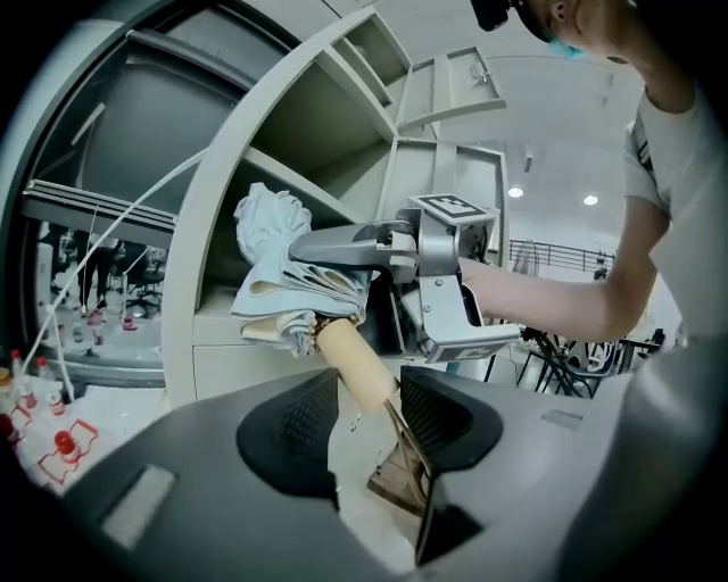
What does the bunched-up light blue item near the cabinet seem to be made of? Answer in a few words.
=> Folded fabric or cloth
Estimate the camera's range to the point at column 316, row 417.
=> ~0.077 m
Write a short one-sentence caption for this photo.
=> A person holds a gripper with a bundle of light blue cloth beside an open cabinet, seen from another gripper's camera.
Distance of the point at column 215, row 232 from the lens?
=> ~0.388 m
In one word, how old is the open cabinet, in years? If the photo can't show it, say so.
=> Unknown
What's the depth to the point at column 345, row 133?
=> ~0.339 m
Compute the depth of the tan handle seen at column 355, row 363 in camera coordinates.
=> ~0.101 m
